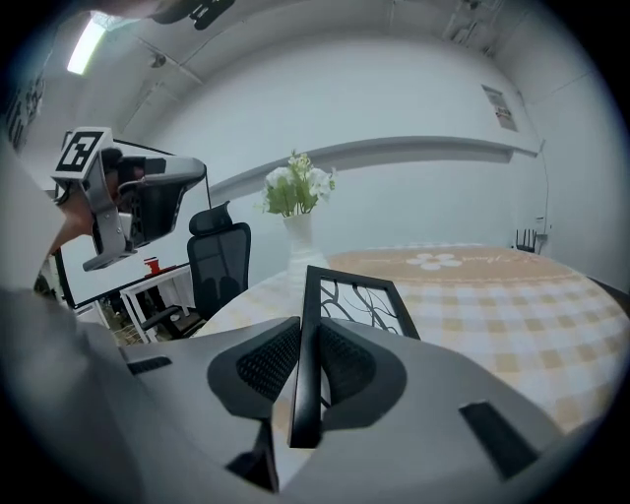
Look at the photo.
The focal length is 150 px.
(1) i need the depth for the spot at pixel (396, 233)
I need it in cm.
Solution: 109.4 centimetres
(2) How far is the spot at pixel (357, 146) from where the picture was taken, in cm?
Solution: 97.2 centimetres
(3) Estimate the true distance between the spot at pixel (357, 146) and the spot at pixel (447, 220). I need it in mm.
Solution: 946 millimetres
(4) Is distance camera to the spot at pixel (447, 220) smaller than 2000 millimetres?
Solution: yes
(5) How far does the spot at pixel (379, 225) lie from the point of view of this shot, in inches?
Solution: 43.7 inches
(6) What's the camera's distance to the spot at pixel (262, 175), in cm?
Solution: 120.7 centimetres
